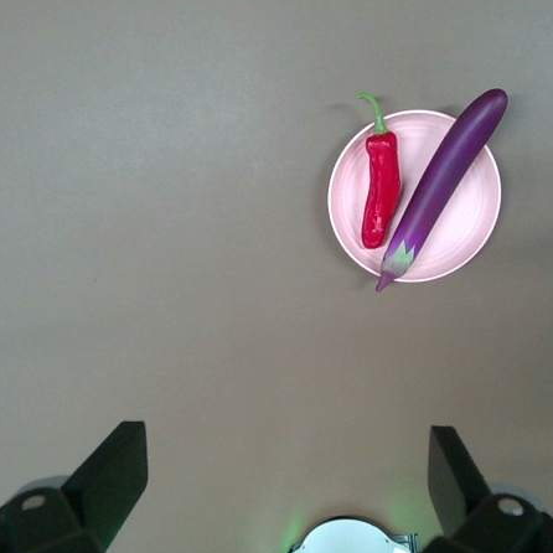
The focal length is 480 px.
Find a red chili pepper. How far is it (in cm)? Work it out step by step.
Location: (382, 144)
Opposite edges: (377, 101), (381, 244)
Size in the image = √((381 − 377)² + (244 − 101)²) = 143 px
Physical size ≈ 16.0 cm
Depth = focal length × physical size / size in the image = 480 × 16.0 / 143 = 53.7 cm
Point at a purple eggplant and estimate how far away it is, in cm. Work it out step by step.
Location: (476, 124)
Opposite edges: (375, 286), (496, 90)
Size in the image = √((496 − 375)² + (286 − 90)²) = 230 px
Physical size ≈ 24.9 cm
Depth = focal length × physical size / size in the image = 480 × 24.9 / 230 = 52.0 cm
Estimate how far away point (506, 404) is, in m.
0.647
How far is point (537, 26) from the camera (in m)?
0.521
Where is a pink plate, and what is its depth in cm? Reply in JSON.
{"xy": [459, 236], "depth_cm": 58.2}
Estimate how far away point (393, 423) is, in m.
0.666
